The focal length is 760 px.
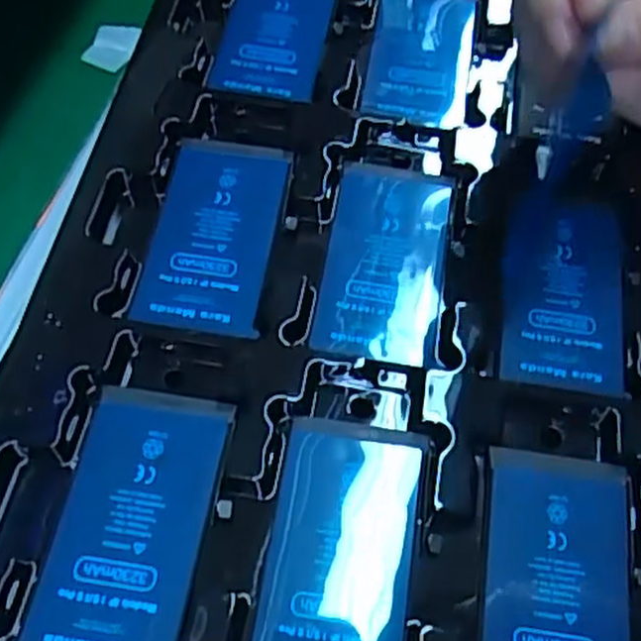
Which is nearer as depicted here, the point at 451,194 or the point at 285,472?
the point at 285,472

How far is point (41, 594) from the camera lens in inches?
8.44

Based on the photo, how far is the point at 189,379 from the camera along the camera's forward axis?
255mm

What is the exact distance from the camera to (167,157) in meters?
0.297

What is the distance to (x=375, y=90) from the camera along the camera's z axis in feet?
1.068

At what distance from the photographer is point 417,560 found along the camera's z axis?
22.2 centimetres

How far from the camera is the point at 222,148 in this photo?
304 mm

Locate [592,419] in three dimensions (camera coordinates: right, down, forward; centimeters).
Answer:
(8.9, 3.3, 24.2)

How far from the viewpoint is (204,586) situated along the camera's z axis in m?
0.216

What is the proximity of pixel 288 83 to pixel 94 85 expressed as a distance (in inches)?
6.40

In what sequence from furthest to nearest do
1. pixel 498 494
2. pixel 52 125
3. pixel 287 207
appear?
pixel 52 125 > pixel 287 207 > pixel 498 494

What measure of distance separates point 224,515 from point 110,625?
0.141 feet

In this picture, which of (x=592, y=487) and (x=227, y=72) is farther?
(x=227, y=72)

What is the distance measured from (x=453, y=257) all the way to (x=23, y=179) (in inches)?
10.13

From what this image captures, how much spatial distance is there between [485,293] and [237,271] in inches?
3.47

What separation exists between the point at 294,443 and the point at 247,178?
0.109 metres

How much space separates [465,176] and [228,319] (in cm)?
10.7

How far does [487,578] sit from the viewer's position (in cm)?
21.7

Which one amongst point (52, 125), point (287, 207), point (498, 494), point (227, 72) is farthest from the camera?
point (52, 125)

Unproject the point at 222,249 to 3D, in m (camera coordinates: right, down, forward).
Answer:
(-0.034, -0.024, 0.277)

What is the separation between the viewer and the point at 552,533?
0.224 m

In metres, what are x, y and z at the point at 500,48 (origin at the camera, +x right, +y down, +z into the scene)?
(0.079, -0.116, 0.336)

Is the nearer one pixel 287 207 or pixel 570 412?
pixel 570 412
